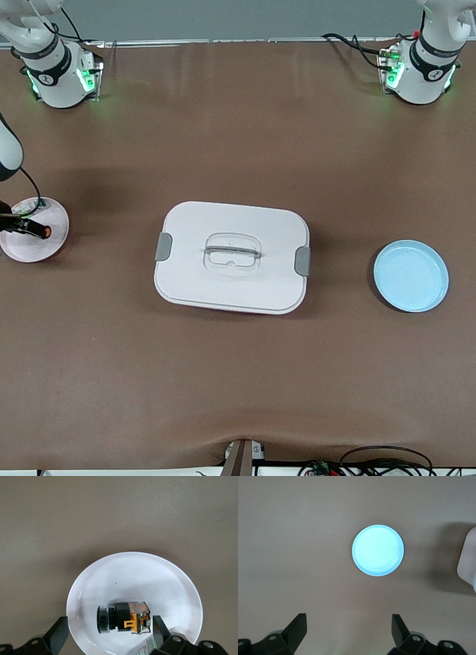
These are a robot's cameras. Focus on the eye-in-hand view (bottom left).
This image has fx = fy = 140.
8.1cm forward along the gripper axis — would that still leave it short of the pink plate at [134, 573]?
nope
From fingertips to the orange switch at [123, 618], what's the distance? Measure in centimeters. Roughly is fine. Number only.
2
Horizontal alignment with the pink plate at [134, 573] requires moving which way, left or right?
right
